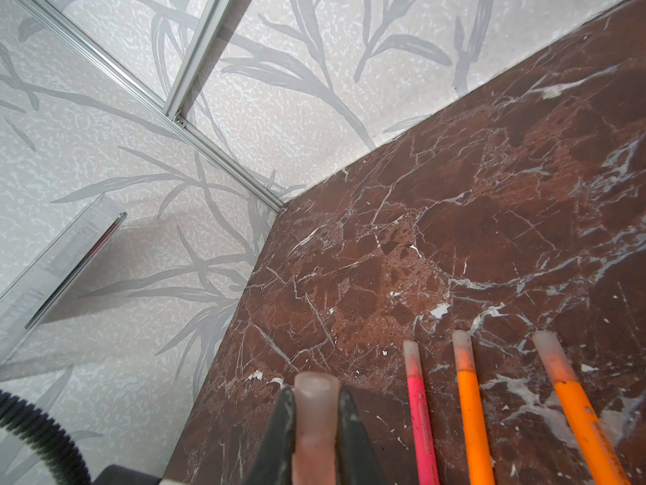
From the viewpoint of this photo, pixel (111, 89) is 0.667 m away.
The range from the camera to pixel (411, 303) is 0.334 m.
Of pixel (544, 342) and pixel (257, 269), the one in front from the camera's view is pixel (544, 342).
